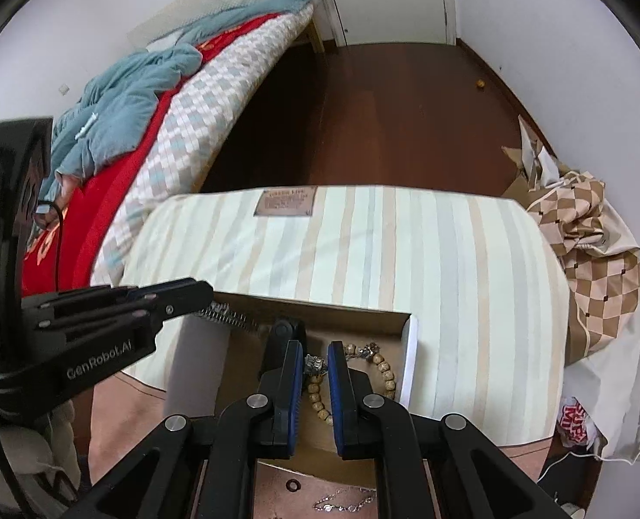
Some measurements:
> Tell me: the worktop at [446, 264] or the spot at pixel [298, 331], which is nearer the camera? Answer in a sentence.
Between the spot at pixel [298, 331] and the worktop at [446, 264], the nearer to the camera turns out to be the spot at pixel [298, 331].
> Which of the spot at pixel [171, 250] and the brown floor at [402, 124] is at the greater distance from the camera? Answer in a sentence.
Between the brown floor at [402, 124] and the spot at pixel [171, 250], the one that lies farther from the camera is the brown floor at [402, 124].
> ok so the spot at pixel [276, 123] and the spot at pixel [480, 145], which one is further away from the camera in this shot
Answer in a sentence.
Looking at the spot at pixel [276, 123] and the spot at pixel [480, 145], the one further back is the spot at pixel [276, 123].
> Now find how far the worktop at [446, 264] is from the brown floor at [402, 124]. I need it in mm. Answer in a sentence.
The estimated distance from the worktop at [446, 264] to the brown floor at [402, 124] is 1002 millimetres.
